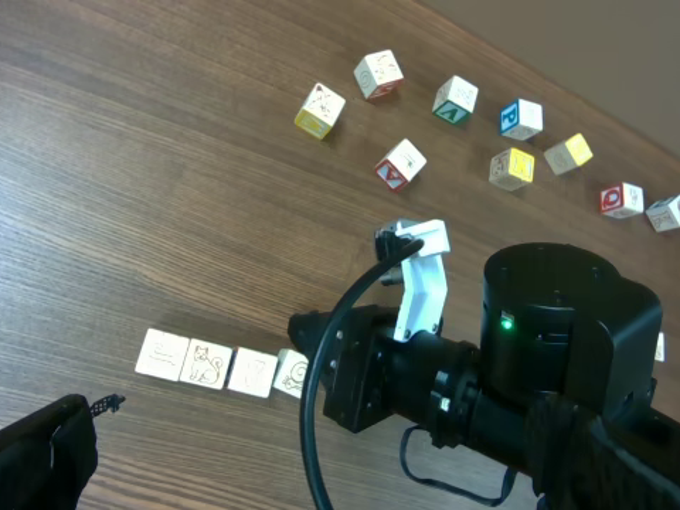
[request] In terms of distance to the camera, which is greater: the spot at pixel (584, 187) or the spot at pixel (293, 456)?
[reply] The spot at pixel (584, 187)
[request] In terms of distance to the camera, which is greater: the spot at pixel (658, 272) or the spot at pixel (68, 439)?
[reply] The spot at pixel (658, 272)
[request] In terms of distance to the camera, which is greater: the spot at pixel (112, 478) or the spot at pixel (421, 37)?
[reply] The spot at pixel (421, 37)
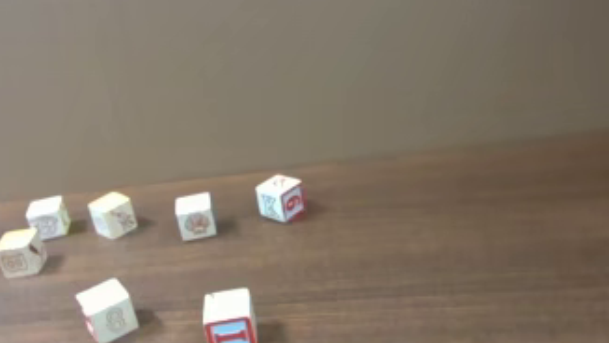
[request] In terms of distance to the camera, which is greater: the spot at pixel (127, 172) or the spot at pixel (222, 325)?
[reply] The spot at pixel (127, 172)
[request] In terms of distance to the camera, which is greater: the spot at pixel (172, 84) or the spot at pixel (371, 260)?
[reply] The spot at pixel (172, 84)
